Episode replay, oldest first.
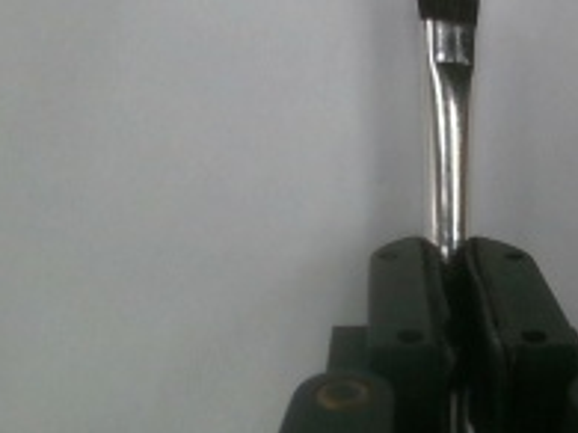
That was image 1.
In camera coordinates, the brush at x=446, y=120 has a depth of 9.3cm.
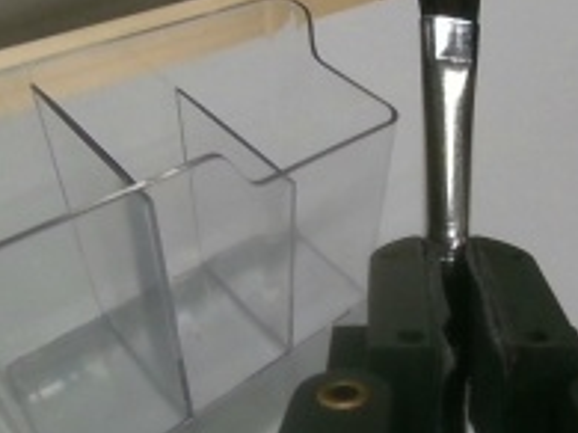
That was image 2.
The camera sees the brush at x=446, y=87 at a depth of 8.9cm.
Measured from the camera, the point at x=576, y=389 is 6.7cm away.
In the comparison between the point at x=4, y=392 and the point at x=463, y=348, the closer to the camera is the point at x=463, y=348.
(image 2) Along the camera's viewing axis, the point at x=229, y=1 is 48.3cm out.
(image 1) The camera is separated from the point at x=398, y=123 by 11.4cm.
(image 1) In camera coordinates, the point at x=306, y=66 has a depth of 11.6cm.
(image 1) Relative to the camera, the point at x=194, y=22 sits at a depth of 11.7cm.
